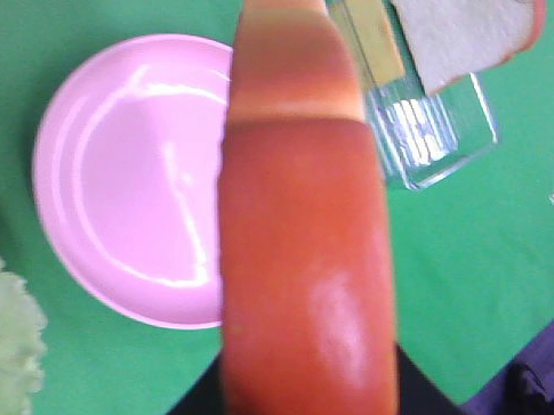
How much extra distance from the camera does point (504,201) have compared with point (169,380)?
21.7 centimetres.

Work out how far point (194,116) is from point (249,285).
Looks like 34.8 centimetres.

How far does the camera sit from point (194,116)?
It's about 39.7 centimetres away.

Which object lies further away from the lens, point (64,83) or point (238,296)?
point (64,83)

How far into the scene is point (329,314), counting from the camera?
That's 6.0 centimetres.

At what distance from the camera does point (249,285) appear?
Maybe 6.1 centimetres.

